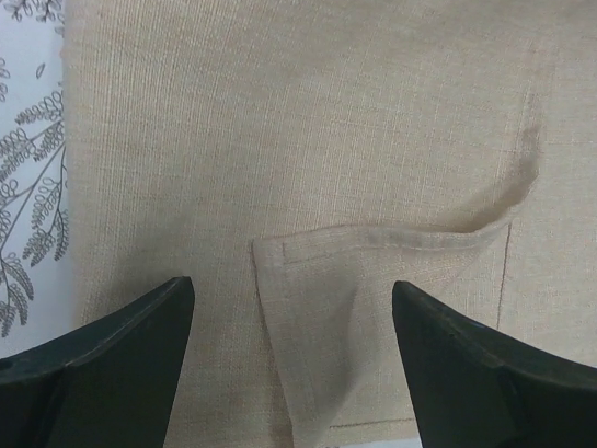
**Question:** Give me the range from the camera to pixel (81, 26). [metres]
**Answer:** roughly 0.139 m

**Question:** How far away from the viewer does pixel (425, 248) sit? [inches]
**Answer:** roughly 7.2 in

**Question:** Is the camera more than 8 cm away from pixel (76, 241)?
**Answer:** yes

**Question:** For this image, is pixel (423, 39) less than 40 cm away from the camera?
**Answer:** yes

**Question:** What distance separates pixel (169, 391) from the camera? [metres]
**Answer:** roughly 0.122 m

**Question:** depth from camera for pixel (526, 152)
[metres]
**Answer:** roughly 0.191 m

